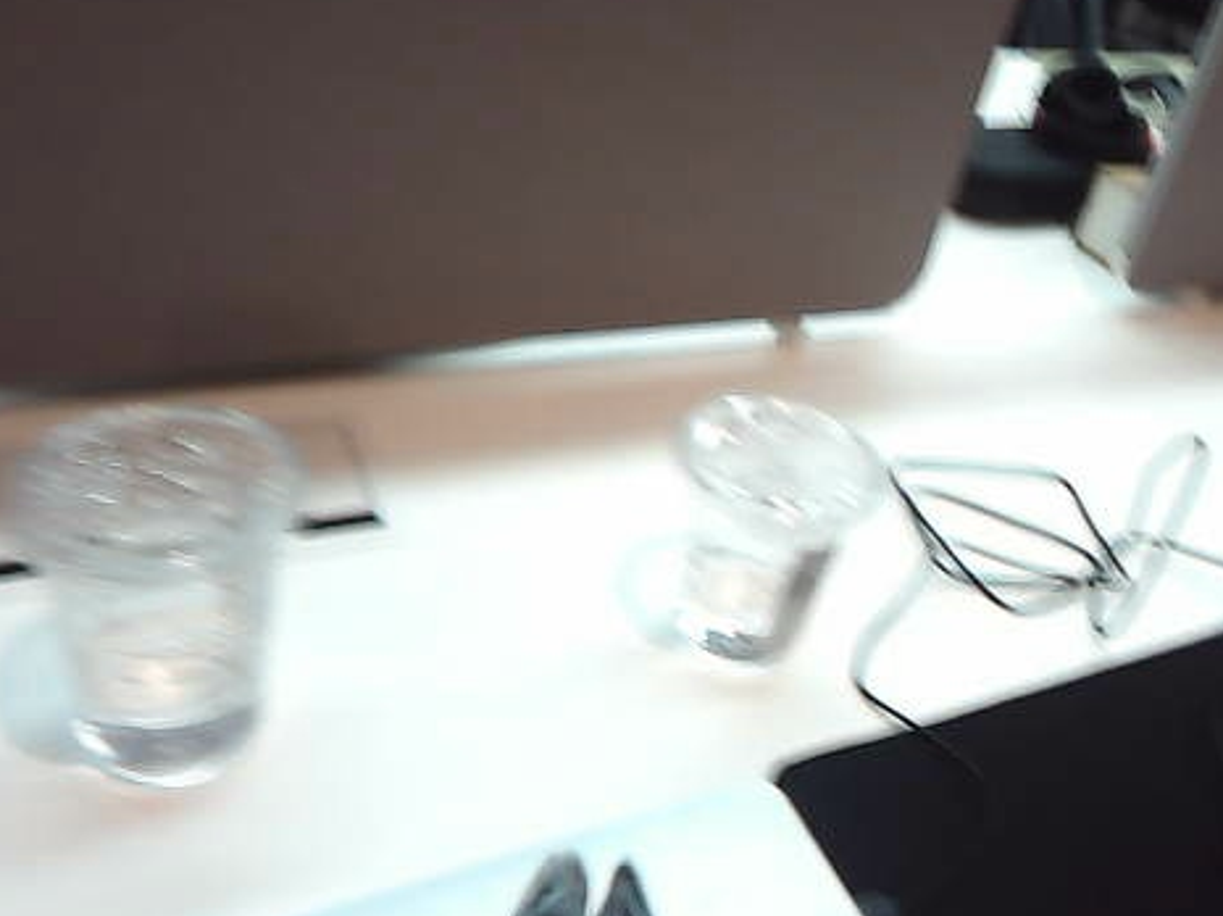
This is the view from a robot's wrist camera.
**Question:** Give me the longest visible dimension of the cup @ 148,509.
A: 67 millimeters B: 139 millimeters C: 601 millimeters D: 289 millimeters
**Answer:** B: 139 millimeters

**Question:** What's the distance to the cup @ 148,509 from the camera position?
A: 4010 millimeters B: 1876 millimeters C: 411 millimeters D: 878 millimeters
**Answer:** C: 411 millimeters

